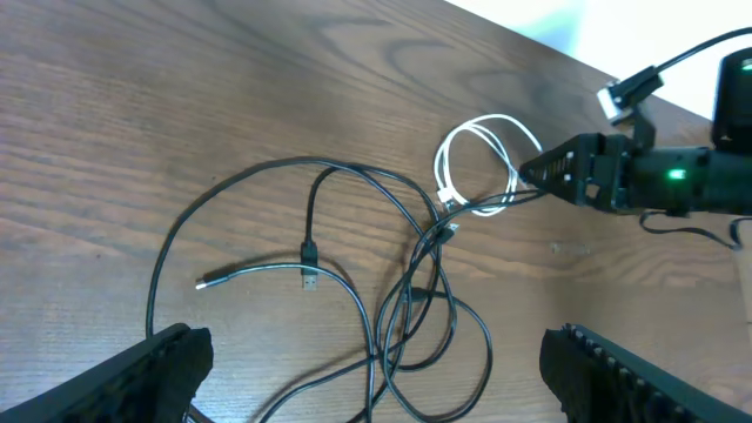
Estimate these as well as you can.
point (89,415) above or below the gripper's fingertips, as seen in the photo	below
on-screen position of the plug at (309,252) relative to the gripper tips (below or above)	above
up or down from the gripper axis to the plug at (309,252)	down
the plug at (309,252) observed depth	35 cm
